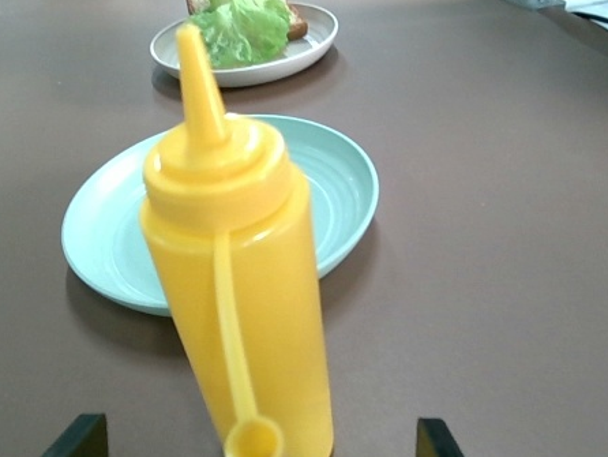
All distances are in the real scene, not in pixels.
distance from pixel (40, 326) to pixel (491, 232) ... 0.27 metres.
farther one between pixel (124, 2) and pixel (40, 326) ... Pixel (124, 2).
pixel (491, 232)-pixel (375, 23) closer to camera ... Pixel (491, 232).
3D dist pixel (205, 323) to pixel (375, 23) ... 0.55 metres.
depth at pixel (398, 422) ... 0.23 metres.
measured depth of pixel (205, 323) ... 0.15 metres.
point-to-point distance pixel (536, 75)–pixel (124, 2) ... 0.60 metres.
